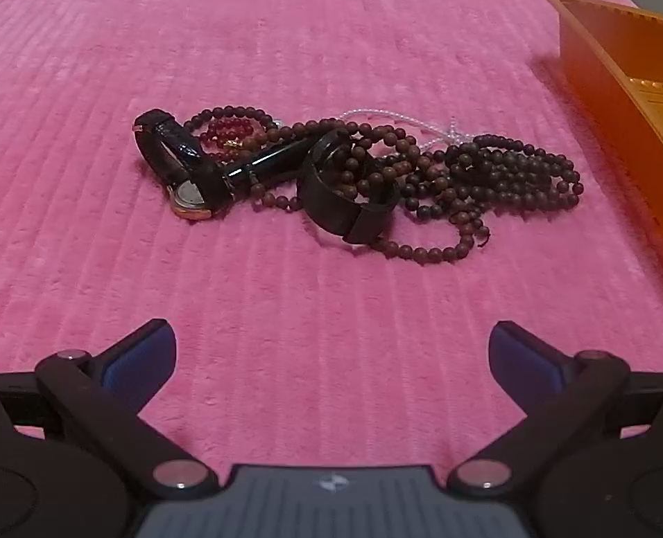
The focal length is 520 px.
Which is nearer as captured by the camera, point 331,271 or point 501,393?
point 501,393

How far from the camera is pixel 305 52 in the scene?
37.0 centimetres

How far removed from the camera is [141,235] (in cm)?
25.6

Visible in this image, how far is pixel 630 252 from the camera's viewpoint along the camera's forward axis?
0.897 feet

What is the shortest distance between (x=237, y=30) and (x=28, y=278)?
10.44 inches

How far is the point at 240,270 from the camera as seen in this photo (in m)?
0.25

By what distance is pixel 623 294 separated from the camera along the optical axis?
25.3cm

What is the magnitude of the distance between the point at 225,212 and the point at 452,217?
0.12 meters

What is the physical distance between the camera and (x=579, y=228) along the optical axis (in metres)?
0.28

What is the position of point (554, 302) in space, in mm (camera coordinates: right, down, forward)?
(114, 20, 248)

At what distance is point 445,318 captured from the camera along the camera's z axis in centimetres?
23.9

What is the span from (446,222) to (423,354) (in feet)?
0.28

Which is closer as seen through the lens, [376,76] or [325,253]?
[325,253]

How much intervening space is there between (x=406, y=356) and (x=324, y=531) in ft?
0.57

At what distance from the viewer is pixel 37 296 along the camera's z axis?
225 mm

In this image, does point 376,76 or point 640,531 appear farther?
point 376,76

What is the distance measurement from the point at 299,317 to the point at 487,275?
9.8cm

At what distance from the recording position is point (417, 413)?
208mm

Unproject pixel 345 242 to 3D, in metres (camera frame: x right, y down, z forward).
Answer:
(0.007, -0.013, 0.257)

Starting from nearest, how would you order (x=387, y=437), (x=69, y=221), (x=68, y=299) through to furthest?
1. (x=387, y=437)
2. (x=68, y=299)
3. (x=69, y=221)

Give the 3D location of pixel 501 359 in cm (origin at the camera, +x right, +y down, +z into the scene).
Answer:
(4.2, 2.4, 12.5)

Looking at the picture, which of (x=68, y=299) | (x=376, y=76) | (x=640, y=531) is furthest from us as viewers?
(x=376, y=76)

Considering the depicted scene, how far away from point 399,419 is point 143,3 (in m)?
0.42
